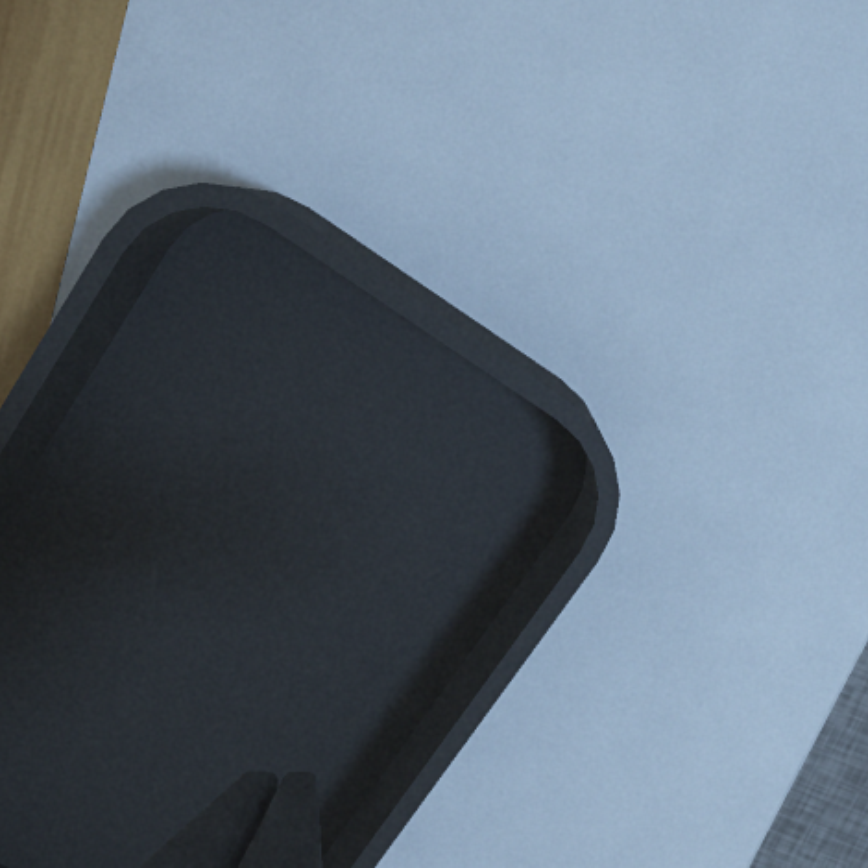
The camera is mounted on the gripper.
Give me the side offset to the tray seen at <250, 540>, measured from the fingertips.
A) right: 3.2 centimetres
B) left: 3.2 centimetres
B) left: 3.2 centimetres
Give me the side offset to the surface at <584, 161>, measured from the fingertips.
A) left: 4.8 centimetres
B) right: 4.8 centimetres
B) right: 4.8 centimetres
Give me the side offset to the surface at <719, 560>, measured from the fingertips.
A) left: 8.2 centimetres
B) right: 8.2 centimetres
B) right: 8.2 centimetres
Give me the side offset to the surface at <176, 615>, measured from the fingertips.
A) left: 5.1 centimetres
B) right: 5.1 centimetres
A) left: 5.1 centimetres
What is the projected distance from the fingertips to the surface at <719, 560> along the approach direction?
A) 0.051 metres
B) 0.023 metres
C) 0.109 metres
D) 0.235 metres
C) 0.109 metres
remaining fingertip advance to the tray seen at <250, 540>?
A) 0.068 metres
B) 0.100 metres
B) 0.100 metres
